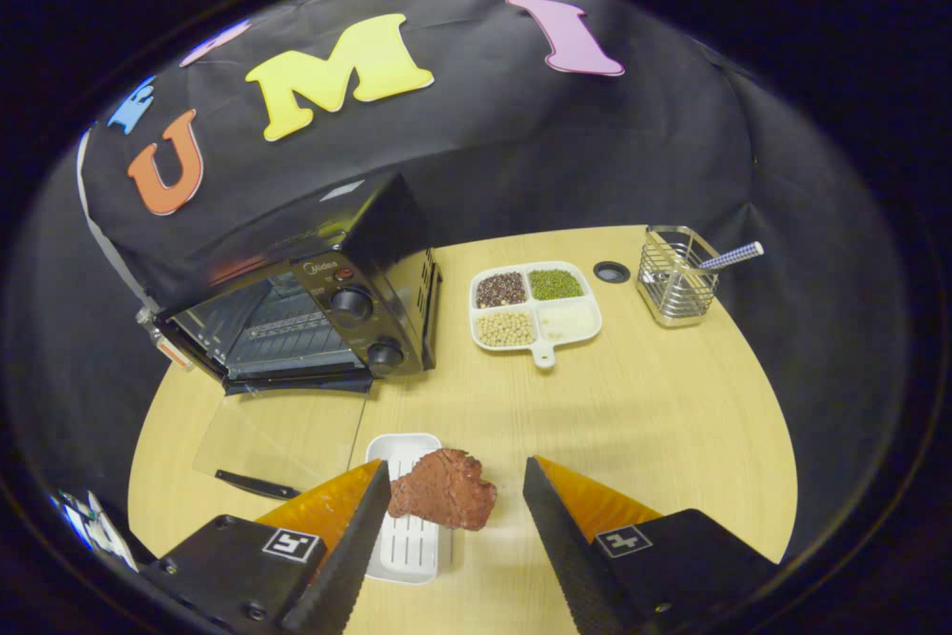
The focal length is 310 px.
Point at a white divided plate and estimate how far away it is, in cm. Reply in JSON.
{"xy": [536, 308], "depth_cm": 35.8}
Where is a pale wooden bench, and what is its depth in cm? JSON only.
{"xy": [657, 416], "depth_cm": 25.3}
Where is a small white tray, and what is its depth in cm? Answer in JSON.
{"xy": [408, 544], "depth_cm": 20.2}
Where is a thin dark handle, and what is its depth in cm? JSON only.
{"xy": [256, 485], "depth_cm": 24.1}
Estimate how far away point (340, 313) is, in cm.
23.3
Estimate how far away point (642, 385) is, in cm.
28.0
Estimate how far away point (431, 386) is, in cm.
33.9
